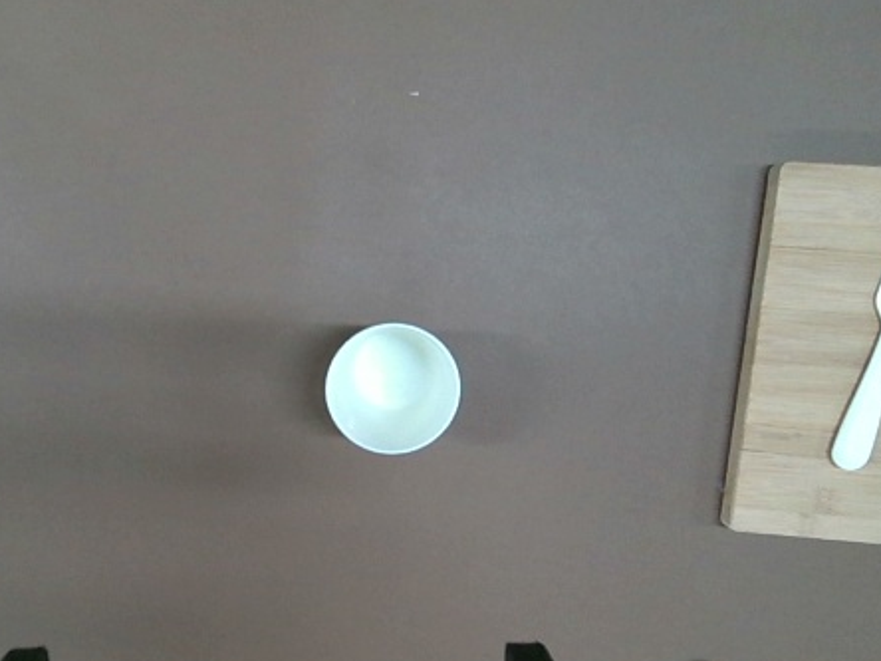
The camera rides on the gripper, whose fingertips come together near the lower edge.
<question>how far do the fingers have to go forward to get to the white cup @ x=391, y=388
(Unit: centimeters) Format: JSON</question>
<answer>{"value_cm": 35.7}</answer>
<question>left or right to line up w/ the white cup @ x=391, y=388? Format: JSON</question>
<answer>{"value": "right"}</answer>
